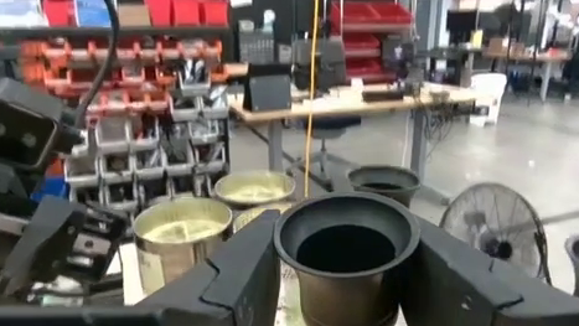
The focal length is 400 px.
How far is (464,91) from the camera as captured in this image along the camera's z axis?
9.528 feet

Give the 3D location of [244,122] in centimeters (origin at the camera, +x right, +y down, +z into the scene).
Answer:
(-23.9, -22.0, 215.9)

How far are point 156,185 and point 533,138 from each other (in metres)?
4.185

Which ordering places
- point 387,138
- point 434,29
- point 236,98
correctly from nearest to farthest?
point 236,98 < point 387,138 < point 434,29

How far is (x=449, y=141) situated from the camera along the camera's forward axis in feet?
14.396

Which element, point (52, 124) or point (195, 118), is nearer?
point (52, 124)

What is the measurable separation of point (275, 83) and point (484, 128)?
12.096 ft

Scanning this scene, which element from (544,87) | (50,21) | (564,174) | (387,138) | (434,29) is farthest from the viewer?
(544,87)

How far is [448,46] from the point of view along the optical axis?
516.4 centimetres

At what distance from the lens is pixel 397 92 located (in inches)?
102.56

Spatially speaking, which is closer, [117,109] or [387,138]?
[117,109]

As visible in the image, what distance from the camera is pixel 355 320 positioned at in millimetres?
86

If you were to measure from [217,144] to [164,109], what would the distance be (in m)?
0.339

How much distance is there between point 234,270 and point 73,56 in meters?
2.195

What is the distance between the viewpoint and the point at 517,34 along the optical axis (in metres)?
5.644

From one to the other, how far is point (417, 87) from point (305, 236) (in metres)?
2.868

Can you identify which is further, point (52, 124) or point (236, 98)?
point (236, 98)

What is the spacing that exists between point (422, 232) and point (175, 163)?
222.0 centimetres

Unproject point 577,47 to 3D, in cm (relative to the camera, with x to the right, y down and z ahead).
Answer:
(419.3, -168.1, 571.0)

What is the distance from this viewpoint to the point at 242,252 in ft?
0.256

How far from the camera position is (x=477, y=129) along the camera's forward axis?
4854 millimetres

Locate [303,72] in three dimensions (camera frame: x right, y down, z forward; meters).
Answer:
(0.098, -0.643, 2.838)

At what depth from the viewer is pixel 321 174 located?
326.7 cm
